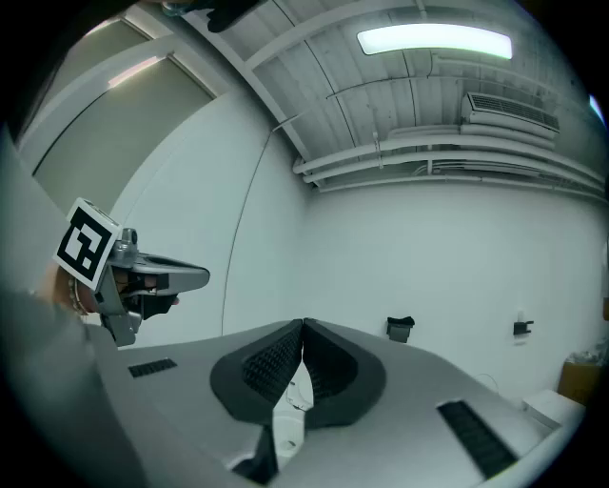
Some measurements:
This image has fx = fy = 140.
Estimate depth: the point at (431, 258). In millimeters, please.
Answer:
980mm
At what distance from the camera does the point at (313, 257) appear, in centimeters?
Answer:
159.1cm
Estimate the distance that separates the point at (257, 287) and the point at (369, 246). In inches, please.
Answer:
43.6in
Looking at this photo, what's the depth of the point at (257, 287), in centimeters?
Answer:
119.1cm
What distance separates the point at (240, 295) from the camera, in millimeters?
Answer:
1033mm
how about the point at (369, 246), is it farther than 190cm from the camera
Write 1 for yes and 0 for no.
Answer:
0
